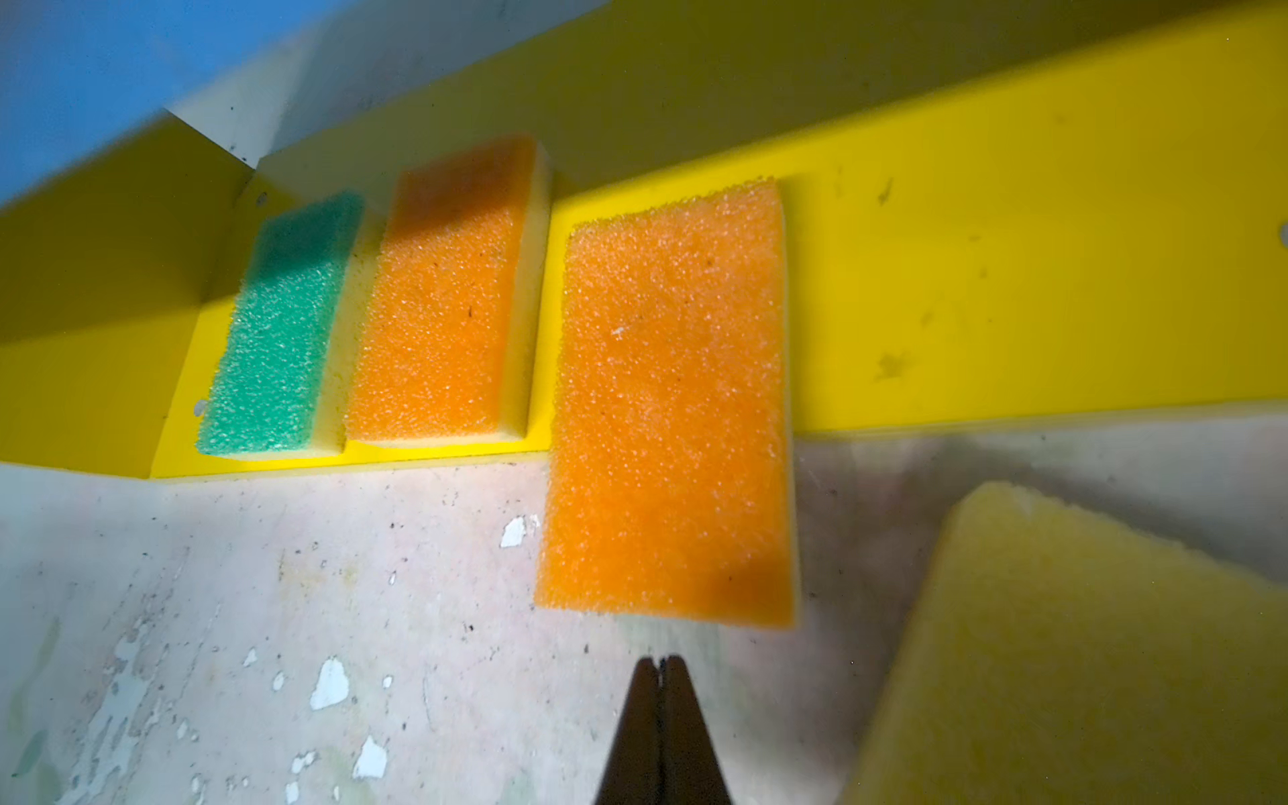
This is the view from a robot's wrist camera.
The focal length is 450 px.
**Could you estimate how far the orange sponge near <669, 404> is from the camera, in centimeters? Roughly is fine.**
Somewhere near 12 cm.

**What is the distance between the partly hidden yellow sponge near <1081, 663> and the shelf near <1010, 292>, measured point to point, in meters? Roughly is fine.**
Estimated: 0.08 m.

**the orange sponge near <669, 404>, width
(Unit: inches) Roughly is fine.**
The orange sponge near <669, 404>: about 3 in.

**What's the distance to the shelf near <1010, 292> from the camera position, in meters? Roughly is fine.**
Approximately 0.12 m.

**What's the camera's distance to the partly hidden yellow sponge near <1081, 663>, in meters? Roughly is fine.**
Roughly 0.09 m.

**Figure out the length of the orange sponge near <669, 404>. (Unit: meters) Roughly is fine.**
close to 0.11 m

